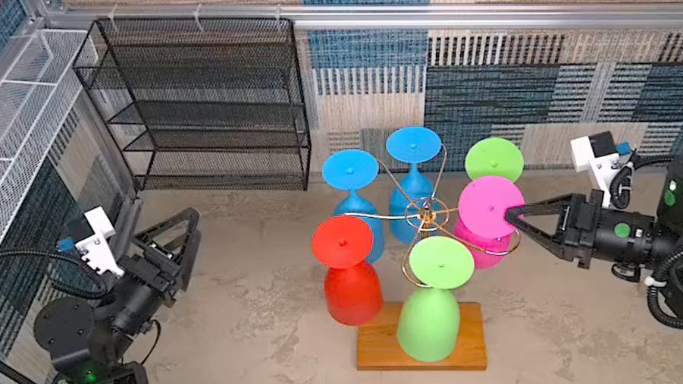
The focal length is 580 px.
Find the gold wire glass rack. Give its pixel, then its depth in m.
(428, 212), 0.735 m
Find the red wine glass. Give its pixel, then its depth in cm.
(343, 244), 70.2 cm
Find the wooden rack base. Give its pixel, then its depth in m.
(375, 340), 0.969 m
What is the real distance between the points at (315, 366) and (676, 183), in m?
0.629
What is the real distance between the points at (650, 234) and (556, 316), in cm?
45.0
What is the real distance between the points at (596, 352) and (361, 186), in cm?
51.7
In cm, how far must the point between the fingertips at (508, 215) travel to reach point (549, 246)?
6.2
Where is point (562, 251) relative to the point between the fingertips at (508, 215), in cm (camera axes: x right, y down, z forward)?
4.7, 4.1, -4.8
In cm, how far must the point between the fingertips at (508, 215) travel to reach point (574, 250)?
9.5
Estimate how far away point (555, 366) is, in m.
0.953
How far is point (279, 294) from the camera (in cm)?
104.7
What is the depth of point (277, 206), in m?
1.185
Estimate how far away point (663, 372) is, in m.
0.946
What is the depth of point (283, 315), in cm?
102.3
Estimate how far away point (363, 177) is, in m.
0.759
